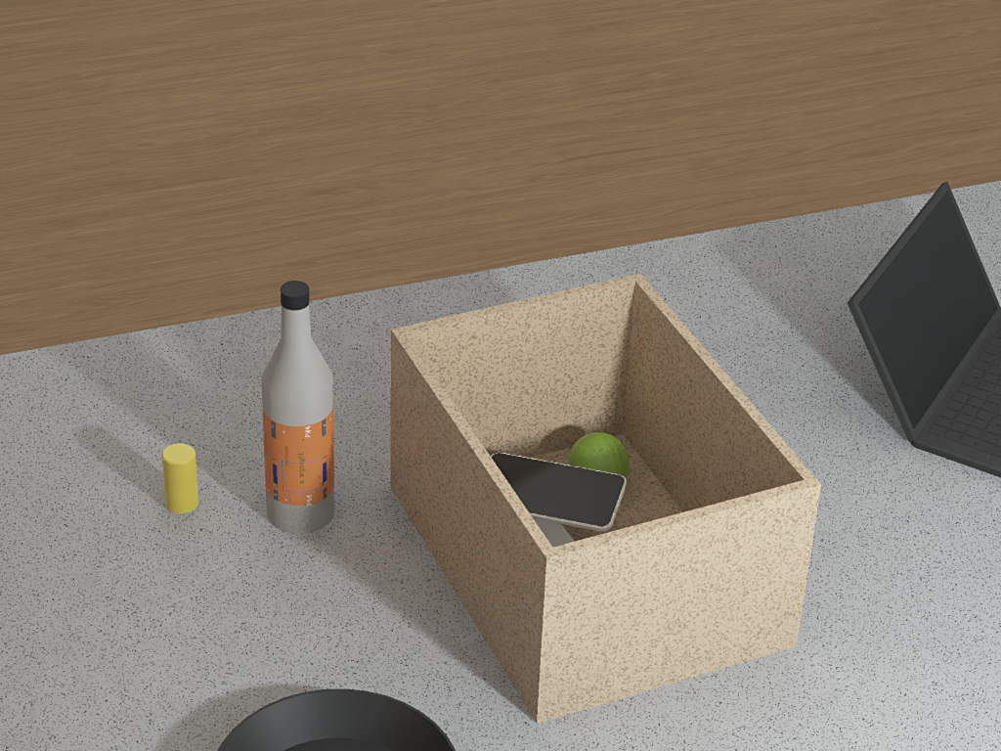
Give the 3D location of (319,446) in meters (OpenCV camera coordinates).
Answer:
(-0.195, 0.076, 2.422)

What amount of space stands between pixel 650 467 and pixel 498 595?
36.7cm

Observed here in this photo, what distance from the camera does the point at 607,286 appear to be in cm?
250.2

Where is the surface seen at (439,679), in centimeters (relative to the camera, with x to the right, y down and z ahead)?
(-6.3, 31.1, 230.9)

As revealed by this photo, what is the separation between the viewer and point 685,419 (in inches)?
97.19

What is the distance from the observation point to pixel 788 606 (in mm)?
2322

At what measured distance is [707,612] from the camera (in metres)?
2.274

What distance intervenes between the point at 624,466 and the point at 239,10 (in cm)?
259.4

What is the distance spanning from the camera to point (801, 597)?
232.2cm

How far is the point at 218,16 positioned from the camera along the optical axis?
4.826 meters

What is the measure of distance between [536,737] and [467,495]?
255 millimetres

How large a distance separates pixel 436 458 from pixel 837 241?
2.788 feet

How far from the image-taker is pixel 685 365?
2.438 meters

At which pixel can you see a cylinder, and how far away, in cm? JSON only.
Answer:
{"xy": [180, 478], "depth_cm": 247.4}

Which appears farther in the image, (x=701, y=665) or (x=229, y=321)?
(x=229, y=321)

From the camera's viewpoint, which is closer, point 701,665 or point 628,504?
point 701,665

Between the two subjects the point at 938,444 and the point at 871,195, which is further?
the point at 871,195

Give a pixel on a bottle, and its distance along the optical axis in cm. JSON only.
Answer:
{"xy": [298, 422], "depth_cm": 239.2}

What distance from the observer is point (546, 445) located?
8.531 feet
